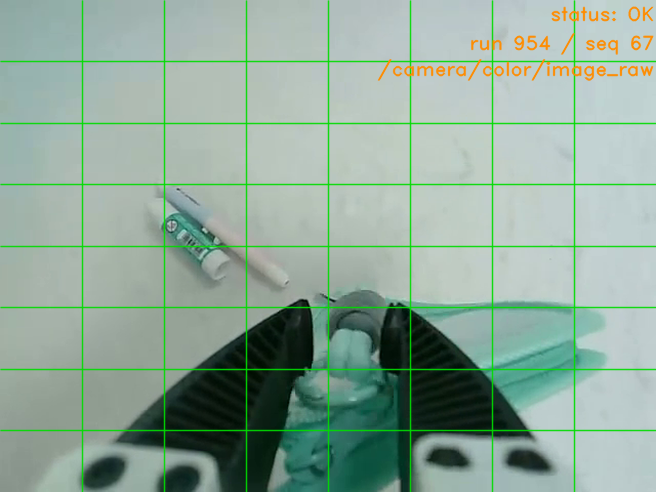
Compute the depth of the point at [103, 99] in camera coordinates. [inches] Its depth is about 14.8 in.
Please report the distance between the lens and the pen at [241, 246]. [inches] Its depth is about 12.6 in.
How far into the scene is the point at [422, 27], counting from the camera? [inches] The camera is 12.8 in from the point at [422, 27].
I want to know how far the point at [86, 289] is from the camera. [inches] 14.0 in or so.
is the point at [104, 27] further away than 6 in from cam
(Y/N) Y
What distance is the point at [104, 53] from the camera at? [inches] It's about 15.0 in away.
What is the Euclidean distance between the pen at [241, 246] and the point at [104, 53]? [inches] 8.3 in
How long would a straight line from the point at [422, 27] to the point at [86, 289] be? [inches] The distance is about 12.4 in.
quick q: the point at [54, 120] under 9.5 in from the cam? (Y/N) N
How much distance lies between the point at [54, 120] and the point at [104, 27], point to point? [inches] It comes to 3.4 in.
